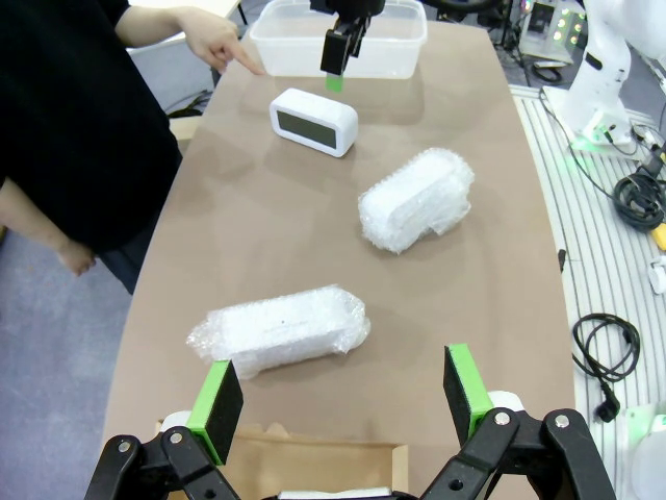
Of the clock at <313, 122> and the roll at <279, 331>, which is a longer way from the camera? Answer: The clock.
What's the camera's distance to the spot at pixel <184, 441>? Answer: 92 mm.
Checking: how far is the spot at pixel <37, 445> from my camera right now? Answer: 1188 mm.
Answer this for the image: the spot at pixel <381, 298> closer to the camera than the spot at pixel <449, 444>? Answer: No.
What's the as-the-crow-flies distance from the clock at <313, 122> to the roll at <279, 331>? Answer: 324 mm.
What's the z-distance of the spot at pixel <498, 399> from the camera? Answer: 109 mm.
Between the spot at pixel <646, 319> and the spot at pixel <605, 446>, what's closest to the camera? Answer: The spot at pixel <605, 446>.
